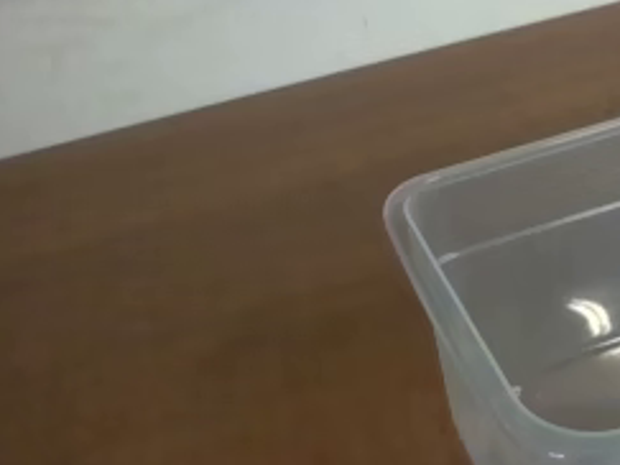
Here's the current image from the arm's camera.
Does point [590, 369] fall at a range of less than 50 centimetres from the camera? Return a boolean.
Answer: true
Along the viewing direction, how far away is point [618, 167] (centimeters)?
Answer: 30 centimetres
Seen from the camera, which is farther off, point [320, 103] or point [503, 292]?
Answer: point [320, 103]
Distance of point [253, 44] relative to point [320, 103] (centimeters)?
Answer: 7 centimetres
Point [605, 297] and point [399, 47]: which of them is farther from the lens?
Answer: point [399, 47]
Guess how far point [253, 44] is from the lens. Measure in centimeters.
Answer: 60 centimetres
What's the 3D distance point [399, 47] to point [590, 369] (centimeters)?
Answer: 35 centimetres
